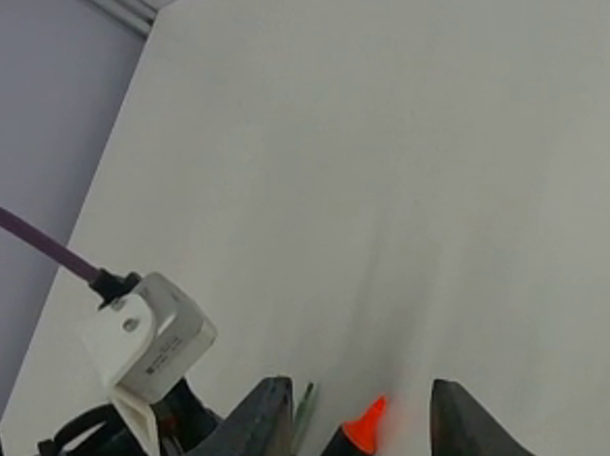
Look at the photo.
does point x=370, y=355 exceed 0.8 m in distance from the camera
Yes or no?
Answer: no
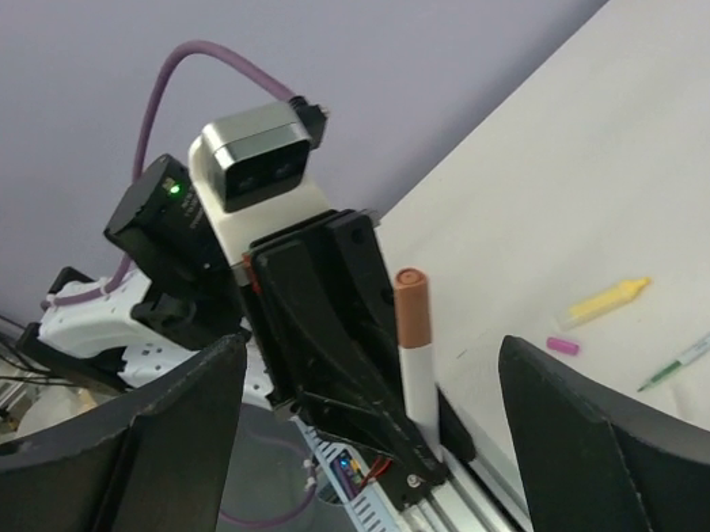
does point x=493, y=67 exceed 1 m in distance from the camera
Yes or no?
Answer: no
